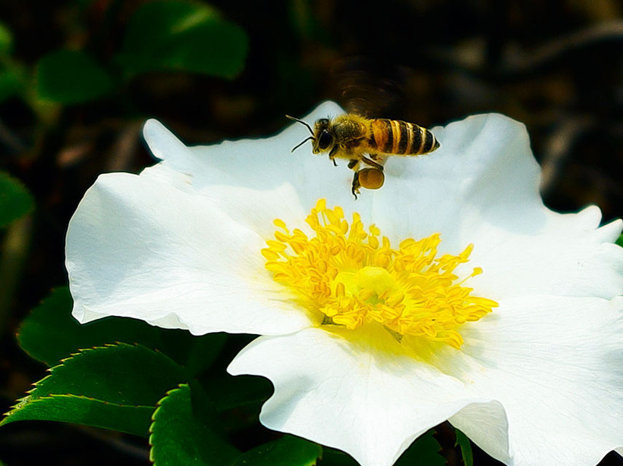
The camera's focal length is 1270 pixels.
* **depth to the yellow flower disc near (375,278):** 13 cm
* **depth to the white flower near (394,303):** 13 cm
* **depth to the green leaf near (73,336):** 13 cm
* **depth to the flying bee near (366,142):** 13 cm
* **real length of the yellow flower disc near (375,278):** 2 cm
